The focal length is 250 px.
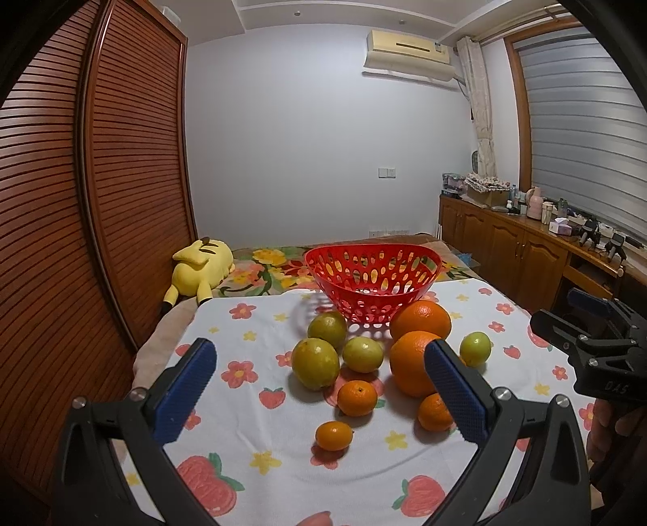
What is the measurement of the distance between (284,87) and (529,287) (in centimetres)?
247.6

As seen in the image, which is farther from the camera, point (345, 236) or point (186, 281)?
point (345, 236)

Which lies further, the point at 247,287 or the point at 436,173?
the point at 436,173

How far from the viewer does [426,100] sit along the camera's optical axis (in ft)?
6.146

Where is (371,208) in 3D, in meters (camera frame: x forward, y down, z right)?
(2.307, -0.570, 0.489)

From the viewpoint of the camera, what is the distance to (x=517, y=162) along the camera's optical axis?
148.0cm

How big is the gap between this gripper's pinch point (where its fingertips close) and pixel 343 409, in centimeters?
17.0

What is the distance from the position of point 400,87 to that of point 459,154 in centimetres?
93.2

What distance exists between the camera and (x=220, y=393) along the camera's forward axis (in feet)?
0.929

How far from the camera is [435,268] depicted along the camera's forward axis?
42.6 cm

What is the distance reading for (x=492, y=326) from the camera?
37.6 centimetres

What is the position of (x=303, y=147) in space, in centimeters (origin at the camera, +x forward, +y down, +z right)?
(201.8, -107.2, -15.1)

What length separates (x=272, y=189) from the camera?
2152mm

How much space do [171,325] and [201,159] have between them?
1.792 metres

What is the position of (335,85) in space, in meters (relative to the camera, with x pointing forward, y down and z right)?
(1.790, -1.637, 0.134)

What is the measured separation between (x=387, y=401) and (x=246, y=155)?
2217 mm

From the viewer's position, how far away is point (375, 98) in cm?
185.9

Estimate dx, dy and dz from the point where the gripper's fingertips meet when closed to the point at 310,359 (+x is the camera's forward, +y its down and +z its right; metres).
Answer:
(0.152, 0.073, -0.012)

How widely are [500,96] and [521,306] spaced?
1844 millimetres

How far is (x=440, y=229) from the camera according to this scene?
2.366 meters

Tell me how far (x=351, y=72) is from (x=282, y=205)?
144.6 centimetres

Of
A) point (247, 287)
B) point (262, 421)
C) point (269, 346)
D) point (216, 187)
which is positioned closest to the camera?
point (262, 421)

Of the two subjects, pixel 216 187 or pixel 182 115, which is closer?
pixel 182 115

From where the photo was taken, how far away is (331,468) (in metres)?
0.191

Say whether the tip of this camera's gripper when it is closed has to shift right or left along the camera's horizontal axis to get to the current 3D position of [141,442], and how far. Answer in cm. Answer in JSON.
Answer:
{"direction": "left", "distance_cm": 4.8}

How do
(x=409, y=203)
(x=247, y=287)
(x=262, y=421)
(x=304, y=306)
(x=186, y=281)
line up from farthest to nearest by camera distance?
(x=409, y=203) → (x=247, y=287) → (x=186, y=281) → (x=304, y=306) → (x=262, y=421)

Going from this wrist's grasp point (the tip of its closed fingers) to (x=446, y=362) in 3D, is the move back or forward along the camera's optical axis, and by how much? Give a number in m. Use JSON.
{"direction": "back", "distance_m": 0.043}
